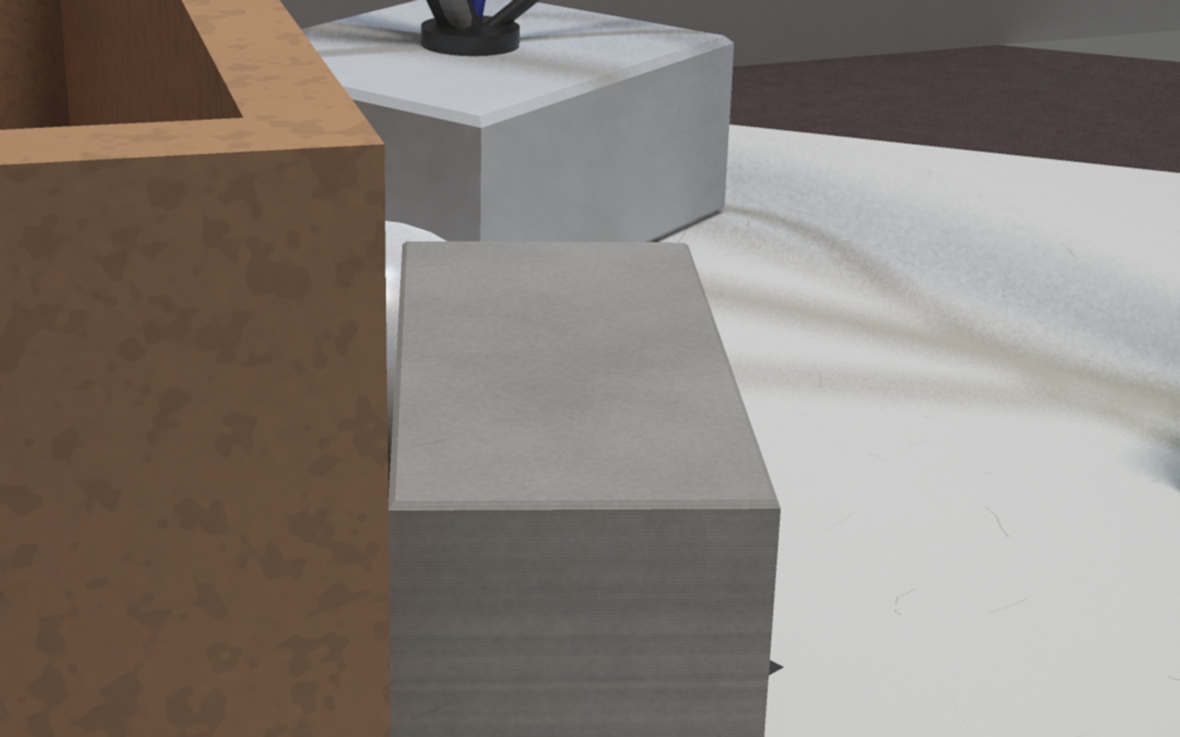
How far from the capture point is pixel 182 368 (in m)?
0.180

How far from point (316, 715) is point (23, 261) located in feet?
0.179

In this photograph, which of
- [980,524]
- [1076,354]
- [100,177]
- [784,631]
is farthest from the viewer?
[1076,354]

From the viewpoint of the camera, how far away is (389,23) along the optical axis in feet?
1.765

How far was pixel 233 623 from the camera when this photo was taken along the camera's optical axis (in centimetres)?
19.1

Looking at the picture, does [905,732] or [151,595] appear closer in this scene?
[151,595]

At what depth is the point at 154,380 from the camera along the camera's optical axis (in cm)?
18.0

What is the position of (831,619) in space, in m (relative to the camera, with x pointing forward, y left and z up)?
(0.346, -0.042, -0.043)

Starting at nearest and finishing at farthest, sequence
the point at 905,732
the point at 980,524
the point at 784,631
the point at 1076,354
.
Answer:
the point at 905,732, the point at 784,631, the point at 980,524, the point at 1076,354

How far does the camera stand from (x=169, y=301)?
0.178 metres

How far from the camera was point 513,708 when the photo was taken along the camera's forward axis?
249 millimetres

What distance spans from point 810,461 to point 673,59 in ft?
0.488

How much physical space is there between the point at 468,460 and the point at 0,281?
0.283 ft

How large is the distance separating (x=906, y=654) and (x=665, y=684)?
0.097 m

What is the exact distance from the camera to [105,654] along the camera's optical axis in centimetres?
18.9

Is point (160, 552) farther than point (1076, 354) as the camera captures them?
No

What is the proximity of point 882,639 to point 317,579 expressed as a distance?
0.168 metres

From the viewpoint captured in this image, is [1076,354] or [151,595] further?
[1076,354]

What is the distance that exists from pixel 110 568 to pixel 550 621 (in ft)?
0.236

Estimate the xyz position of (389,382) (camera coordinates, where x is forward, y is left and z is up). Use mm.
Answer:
(345, 34, -2)

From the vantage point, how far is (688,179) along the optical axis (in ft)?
1.754

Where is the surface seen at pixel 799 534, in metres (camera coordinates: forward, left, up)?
(0.375, -0.039, -0.031)

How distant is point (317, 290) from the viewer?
18.1 cm
